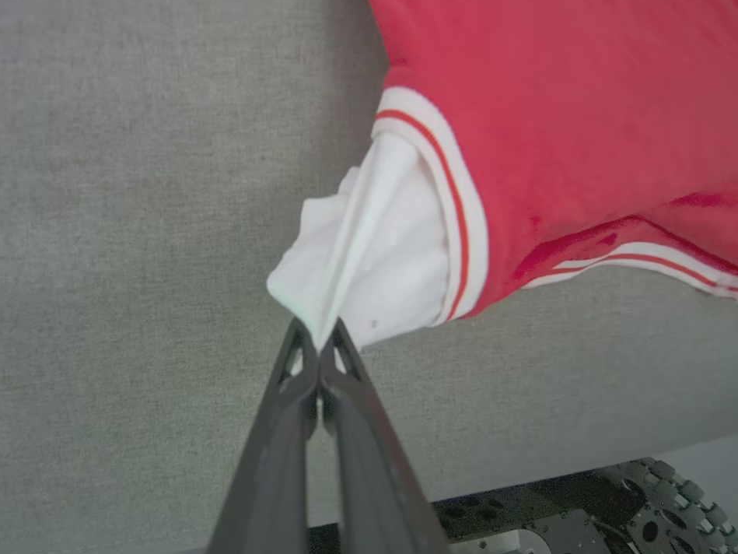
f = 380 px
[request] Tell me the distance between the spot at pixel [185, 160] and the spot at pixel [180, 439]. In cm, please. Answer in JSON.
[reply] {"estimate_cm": 13.2}
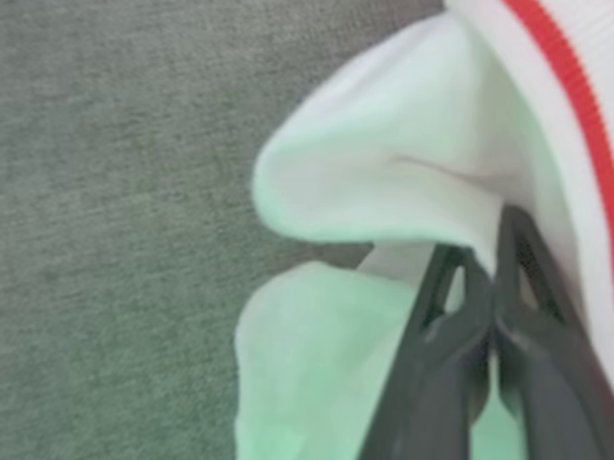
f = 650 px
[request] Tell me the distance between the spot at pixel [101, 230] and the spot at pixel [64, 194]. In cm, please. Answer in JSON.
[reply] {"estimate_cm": 0.9}
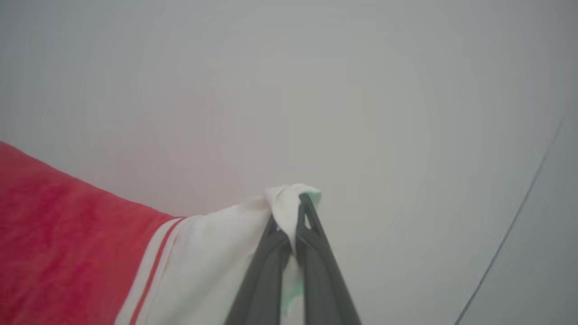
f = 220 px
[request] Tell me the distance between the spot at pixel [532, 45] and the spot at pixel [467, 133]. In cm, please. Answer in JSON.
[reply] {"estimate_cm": 16.1}
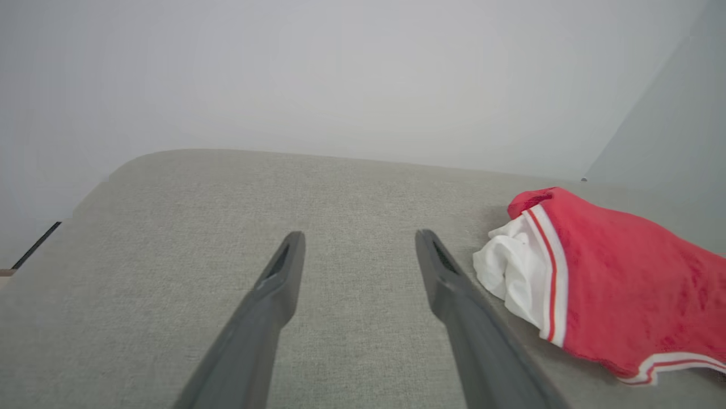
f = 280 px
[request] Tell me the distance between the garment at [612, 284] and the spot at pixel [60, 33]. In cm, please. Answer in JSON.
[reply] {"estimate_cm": 77.5}
